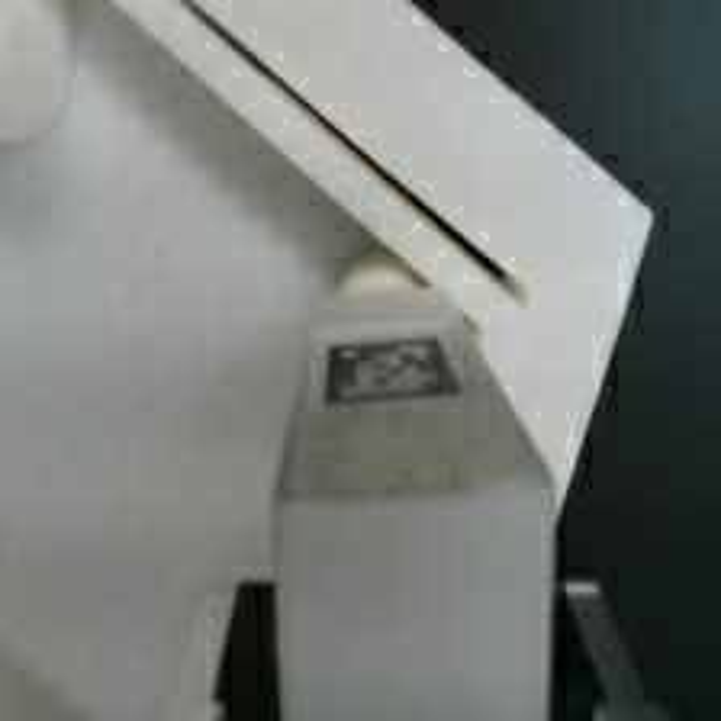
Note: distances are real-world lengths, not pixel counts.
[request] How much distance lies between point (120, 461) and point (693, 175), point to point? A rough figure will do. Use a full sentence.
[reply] Measured point to point, point (120, 461) and point (693, 175) are 17 centimeters apart.
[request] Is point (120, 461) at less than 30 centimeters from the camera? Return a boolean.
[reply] True
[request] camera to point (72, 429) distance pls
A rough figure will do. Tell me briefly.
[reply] The z-distance from the camera to point (72, 429) is 16 centimeters.
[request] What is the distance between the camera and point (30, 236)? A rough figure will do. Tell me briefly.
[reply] Measured from the camera, point (30, 236) is 15 centimeters away.
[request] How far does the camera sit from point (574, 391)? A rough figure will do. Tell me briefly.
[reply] The camera is separated from point (574, 391) by 12 centimeters.
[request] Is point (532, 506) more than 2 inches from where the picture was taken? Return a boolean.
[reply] True
